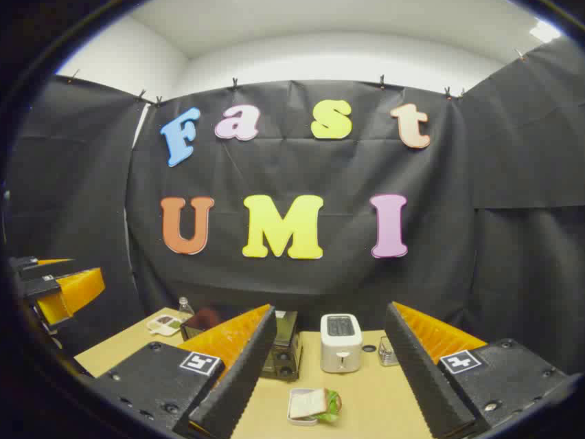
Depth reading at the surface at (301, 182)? Depth: 933 millimetres.
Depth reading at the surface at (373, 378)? Depth: 462 millimetres.
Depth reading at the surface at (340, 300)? Depth: 866 millimetres.
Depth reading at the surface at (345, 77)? Depth: 934 millimetres.
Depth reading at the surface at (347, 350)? Depth: 501 millimetres.
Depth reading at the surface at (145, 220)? Depth: 979 millimetres.
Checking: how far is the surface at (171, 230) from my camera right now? 976 millimetres, roughly.
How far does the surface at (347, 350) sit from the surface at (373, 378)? I get 156 millimetres.
